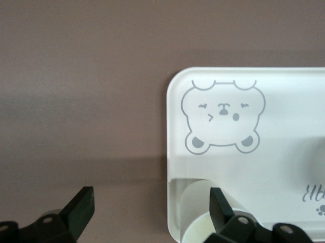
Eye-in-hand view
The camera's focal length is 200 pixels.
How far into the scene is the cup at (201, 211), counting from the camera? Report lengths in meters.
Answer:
0.19
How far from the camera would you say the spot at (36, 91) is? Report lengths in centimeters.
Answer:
23
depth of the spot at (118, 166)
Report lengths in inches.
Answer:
10
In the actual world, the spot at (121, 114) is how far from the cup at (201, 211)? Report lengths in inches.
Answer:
5
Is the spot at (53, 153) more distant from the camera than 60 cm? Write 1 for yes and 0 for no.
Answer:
0
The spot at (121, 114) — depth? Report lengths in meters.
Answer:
0.24
